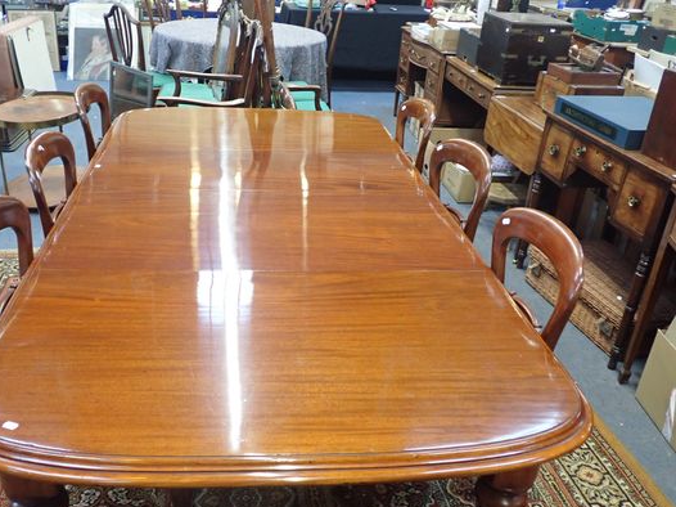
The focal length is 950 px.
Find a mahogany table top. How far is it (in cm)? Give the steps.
Pixel: (260, 319)
Edge pixels: (8, 314), (532, 330)
Size in pixels = sqrt((532 - 8)**2 + (330 - 314)**2) = 524 px
Real size ~ 129.1 cm
Depth = focal length * real size / size in pixels = 950 * 129.1 / 524 = 234.1 cm
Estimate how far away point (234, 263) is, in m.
2.55
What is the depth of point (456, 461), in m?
2.11
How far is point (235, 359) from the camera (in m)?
2.27
